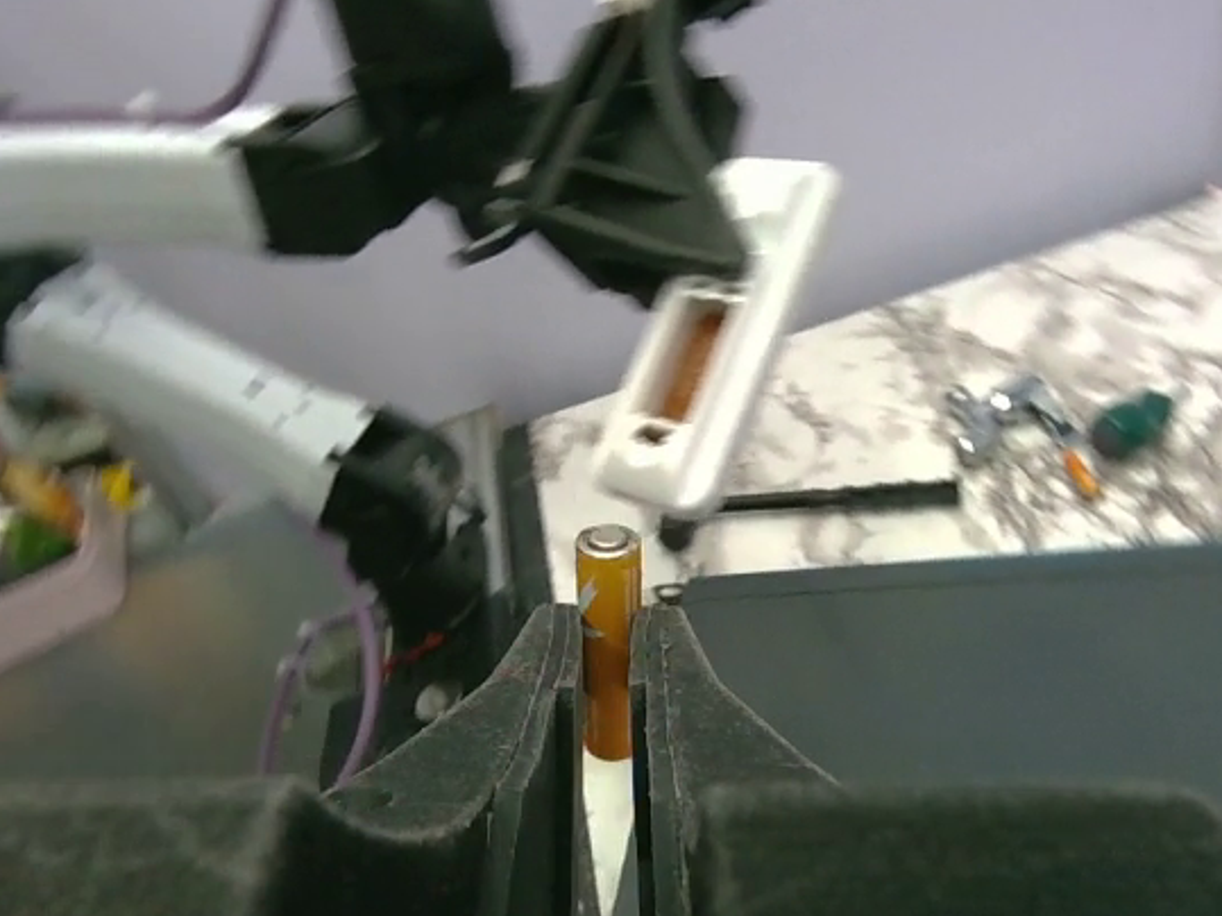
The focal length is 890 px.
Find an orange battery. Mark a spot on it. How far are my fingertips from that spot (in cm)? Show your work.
Where the fingertips would meet: at (615, 623), depth ≈ 14.9 cm
Orange battery: at (608, 552), depth ≈ 13.6 cm
Ahead = object depth − fingertip depth = 13.6 − 14.9 = -1.3 cm
Right of the fingertips ≈ -0.1 cm
Down from the fingertips ≈ -1.3 cm
Straight-line distance = √(ahead² + right² + down²) = √((-1.3)² + (-0.1)² + (-1.3)²) = 1.8 cm
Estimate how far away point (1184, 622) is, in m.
0.414
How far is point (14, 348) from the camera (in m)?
0.497
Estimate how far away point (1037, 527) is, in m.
0.547
